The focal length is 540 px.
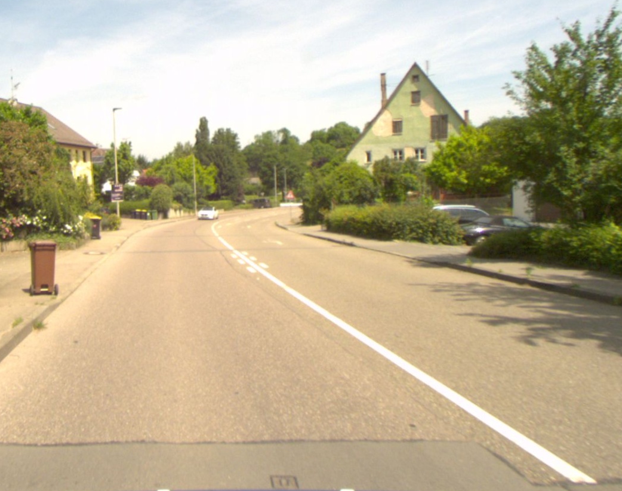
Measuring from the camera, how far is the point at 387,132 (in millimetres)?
48030

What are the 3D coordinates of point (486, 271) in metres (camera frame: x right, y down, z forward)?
(3.22, 0.49, 12.09)

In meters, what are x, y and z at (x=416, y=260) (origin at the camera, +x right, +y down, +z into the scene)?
(2.27, 0.33, 14.12)

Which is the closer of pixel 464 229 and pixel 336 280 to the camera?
pixel 336 280

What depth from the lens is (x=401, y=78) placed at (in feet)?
155

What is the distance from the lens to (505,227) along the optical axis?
14.6 metres

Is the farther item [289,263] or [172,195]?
[172,195]

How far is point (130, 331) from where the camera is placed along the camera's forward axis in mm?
7145

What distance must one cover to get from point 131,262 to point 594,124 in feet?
38.8

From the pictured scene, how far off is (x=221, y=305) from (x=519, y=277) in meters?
5.79

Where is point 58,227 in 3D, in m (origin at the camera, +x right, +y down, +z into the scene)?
(-9.70, -0.66, 19.17)

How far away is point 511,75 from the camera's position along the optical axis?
44.9 feet

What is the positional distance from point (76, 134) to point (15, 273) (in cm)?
4641

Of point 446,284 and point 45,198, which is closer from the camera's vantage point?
point 446,284

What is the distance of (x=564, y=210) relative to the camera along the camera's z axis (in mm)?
12897

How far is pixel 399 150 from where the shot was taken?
1898 inches

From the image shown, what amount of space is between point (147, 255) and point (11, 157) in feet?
21.7

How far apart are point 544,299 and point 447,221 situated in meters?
12.7

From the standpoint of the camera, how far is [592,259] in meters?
11.9

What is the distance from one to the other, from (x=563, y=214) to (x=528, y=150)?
4.93ft

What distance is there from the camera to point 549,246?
42.7ft

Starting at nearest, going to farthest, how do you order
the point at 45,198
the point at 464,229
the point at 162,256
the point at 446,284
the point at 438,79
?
the point at 446,284 → the point at 162,256 → the point at 45,198 → the point at 464,229 → the point at 438,79

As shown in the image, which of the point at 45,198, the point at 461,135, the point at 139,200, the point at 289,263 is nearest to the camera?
the point at 289,263
